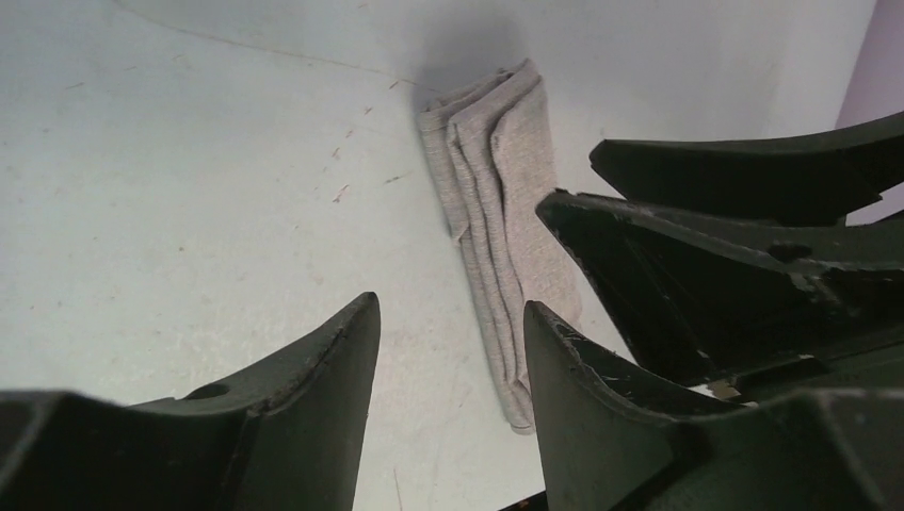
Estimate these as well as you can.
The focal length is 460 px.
The cloth seen at <484, 122> appears at a camera distance of 23.5 centimeters.
To reach the cloth seen at <484, 122>, the hand has to go right.
